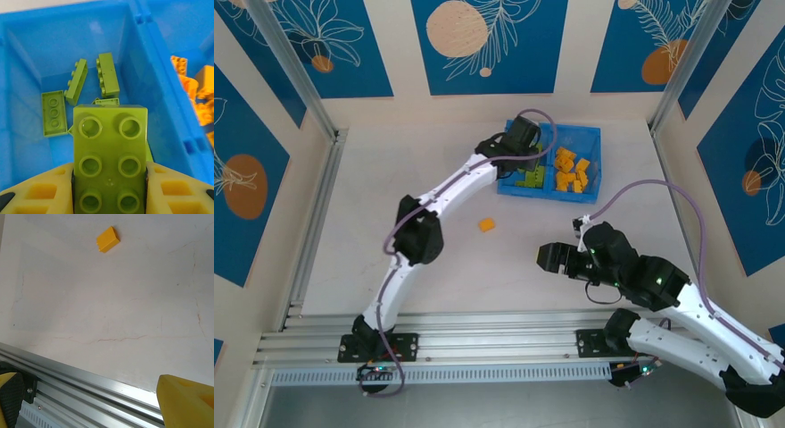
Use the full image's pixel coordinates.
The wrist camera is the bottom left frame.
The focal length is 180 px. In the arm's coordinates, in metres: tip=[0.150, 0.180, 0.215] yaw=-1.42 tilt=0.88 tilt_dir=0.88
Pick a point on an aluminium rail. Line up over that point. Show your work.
Aluminium rail: pixel (92, 380)
Going straight down, the gripper lands at: (181, 359)
Error right in the image ≈ -0.161 m
Error up in the image ≈ -0.048 m
Image right, in the arm's axes = (cos(yaw), sin(yaw)) = (cos(-1.42), sin(-1.42)) = (0.150, -0.989)
Image up, in the arm's axes = (-sin(yaw), cos(yaw)) = (0.989, 0.150)
Move = error right × image right + error up × image up = -0.161 × (0.150, -0.989) + (-0.048) × (0.989, 0.150) = (-0.072, 0.152) m
New position = tip + move = (0.150, 0.180) + (-0.072, 0.152) = (0.078, 0.332) m
Length of the move = √((-0.072)² + 0.152²) = 0.168 m
Lined up to begin with (within 0.02 m)? 0.168 ≥ 0.02, so no
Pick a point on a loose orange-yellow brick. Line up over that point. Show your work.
Loose orange-yellow brick: pixel (107, 239)
Going straight down, the gripper lands at: (181, 359)
Error right in the image ≈ -0.108 m
Error up in the image ≈ 0.217 m
Image right, in the arm's axes = (cos(yaw), sin(yaw)) = (cos(-1.42), sin(-1.42)) = (0.150, -0.989)
Image up, in the arm's axes = (-sin(yaw), cos(yaw)) = (0.989, 0.150)
Move = error right × image right + error up × image up = -0.108 × (0.150, -0.989) + 0.217 × (0.989, 0.150) = (0.198, 0.139) m
New position = tip + move = (0.150, 0.180) + (0.198, 0.139) = (0.348, 0.319) m
Length of the move = √(0.198² + 0.139²) = 0.242 m
Lined up to begin with (within 0.02 m)? 0.242 ≥ 0.02, so no
